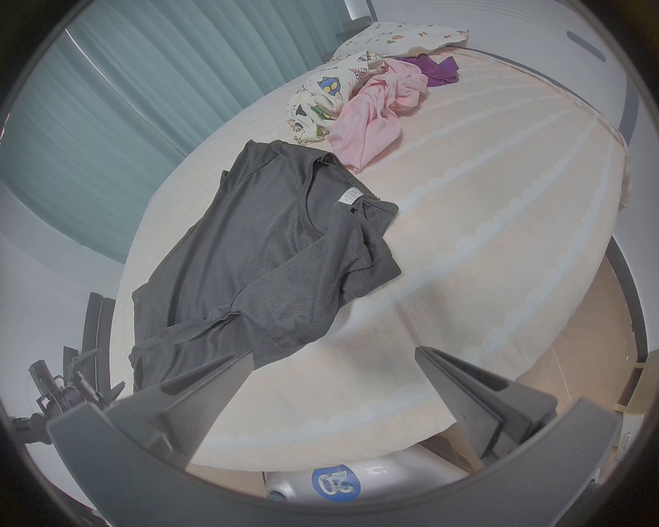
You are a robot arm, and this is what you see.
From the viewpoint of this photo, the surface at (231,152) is 44.4 centimeters away.
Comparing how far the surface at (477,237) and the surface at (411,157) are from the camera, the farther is the surface at (411,157).
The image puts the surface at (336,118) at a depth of 25.5 centimeters.
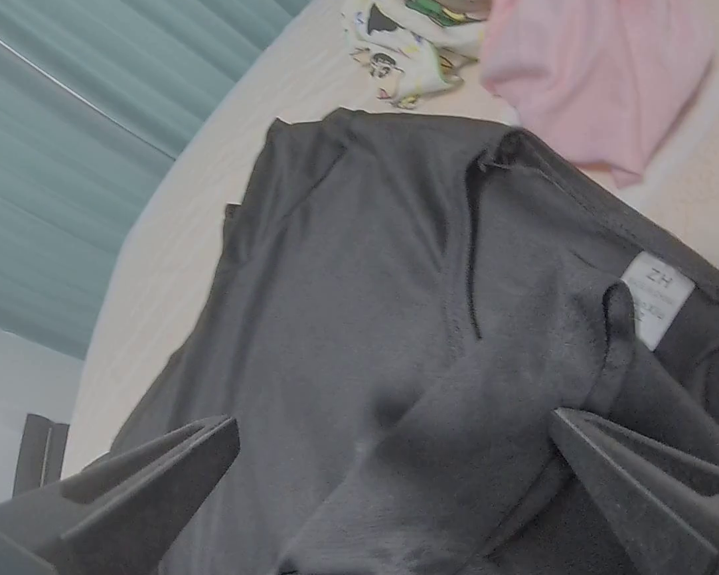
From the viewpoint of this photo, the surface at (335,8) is 52.2 centimeters away.
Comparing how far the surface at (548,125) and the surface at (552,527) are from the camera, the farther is the surface at (548,125).
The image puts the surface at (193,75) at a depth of 119.4 centimeters.
